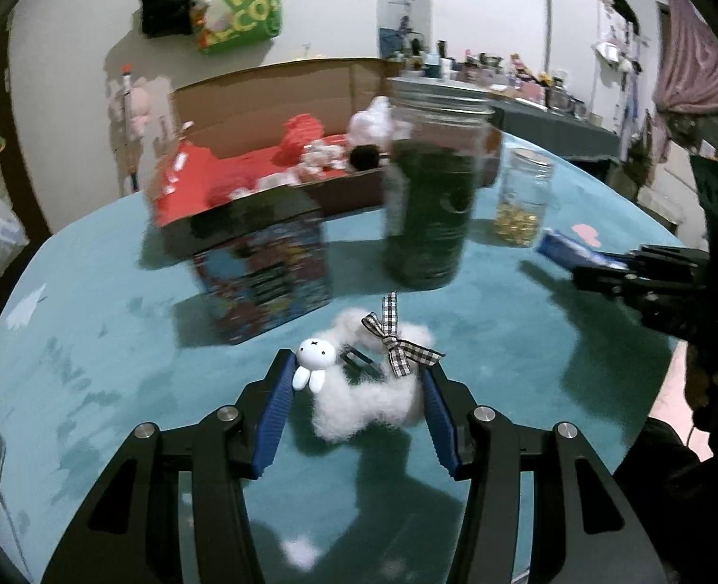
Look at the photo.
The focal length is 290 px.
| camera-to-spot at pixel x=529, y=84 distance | 1.04m |
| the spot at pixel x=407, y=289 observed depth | 0.19m |
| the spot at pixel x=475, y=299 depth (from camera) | 0.18m |
